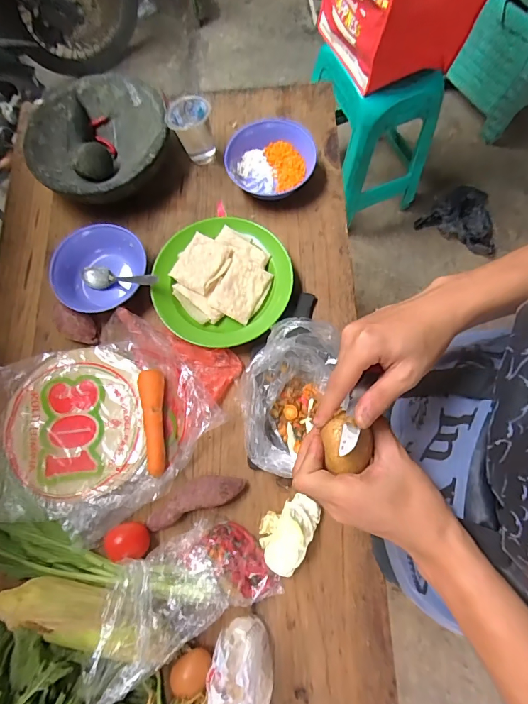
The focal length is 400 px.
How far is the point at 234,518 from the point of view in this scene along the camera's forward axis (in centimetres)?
55.4

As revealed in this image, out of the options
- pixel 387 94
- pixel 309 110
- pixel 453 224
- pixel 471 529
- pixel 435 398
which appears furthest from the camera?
pixel 453 224

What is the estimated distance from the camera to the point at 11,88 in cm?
185.3

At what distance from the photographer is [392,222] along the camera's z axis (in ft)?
5.880

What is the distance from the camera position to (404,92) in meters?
1.187

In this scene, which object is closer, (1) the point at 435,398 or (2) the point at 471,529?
(2) the point at 471,529

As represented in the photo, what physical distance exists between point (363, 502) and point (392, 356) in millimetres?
114

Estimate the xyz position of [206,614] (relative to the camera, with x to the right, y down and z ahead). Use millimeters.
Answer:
(-68, 308, 469)

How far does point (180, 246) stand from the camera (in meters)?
0.667

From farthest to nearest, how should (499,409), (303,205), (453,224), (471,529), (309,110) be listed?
(453,224), (309,110), (303,205), (471,529), (499,409)

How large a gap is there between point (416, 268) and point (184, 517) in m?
1.518

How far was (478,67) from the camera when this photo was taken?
181.8 centimetres

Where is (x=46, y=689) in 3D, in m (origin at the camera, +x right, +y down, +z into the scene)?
(-0.237, 0.368, 0.435)

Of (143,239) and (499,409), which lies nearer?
(499,409)

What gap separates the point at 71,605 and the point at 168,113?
0.762 m

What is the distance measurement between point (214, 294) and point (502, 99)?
2.057 metres

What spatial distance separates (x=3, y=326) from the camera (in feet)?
2.270

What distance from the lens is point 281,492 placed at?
557 mm

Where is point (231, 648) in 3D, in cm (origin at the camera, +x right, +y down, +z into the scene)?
(-3.7, 34.3, 46.1)

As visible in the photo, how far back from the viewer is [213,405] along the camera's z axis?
0.570 metres

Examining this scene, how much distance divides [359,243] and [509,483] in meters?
1.582

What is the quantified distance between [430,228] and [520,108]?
78.7 centimetres

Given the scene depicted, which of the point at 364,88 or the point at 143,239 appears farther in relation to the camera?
the point at 364,88
